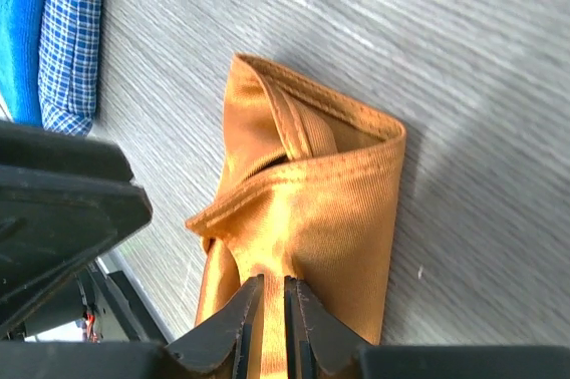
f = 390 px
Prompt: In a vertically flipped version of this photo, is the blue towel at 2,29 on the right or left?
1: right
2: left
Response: 2

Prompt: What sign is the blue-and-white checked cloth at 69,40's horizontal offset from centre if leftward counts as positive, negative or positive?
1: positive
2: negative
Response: 1

